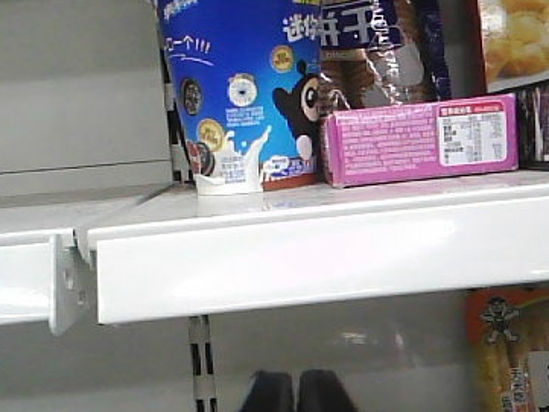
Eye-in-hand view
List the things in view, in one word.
Snacks
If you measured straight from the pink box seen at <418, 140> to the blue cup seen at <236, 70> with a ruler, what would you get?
About 9.7 cm, straight-line.
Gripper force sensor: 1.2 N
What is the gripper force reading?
It reads 1.2 N.
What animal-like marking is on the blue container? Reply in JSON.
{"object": "blue container", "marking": "black cartoon bear"}
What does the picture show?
Packaged snacks, including a blue tub and a pink box, sit on white store shelves, with dark gripper tips at the bottom edge.
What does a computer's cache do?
It keeps frequently used data close at hand so it can be accessed faster.
